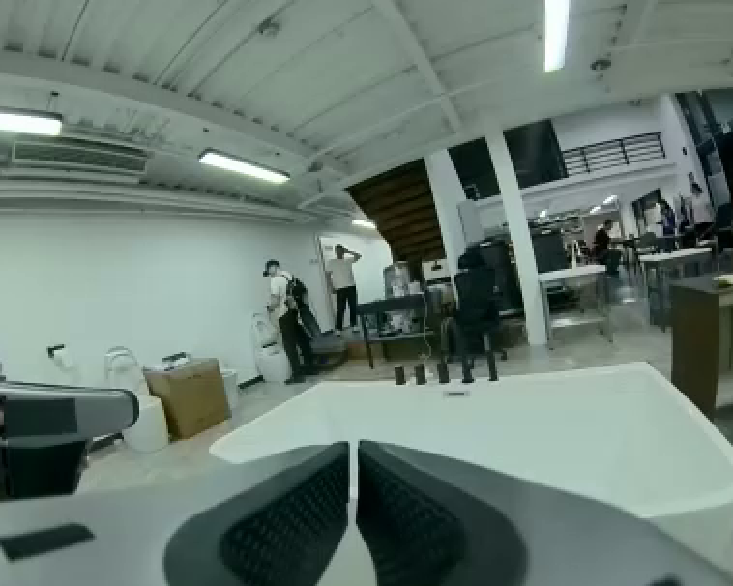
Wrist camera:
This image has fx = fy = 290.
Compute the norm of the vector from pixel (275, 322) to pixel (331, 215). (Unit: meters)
2.43
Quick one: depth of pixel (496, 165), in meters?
3.30
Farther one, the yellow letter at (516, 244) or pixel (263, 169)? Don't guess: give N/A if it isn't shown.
N/A
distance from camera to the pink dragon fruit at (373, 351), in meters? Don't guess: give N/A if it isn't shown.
N/A
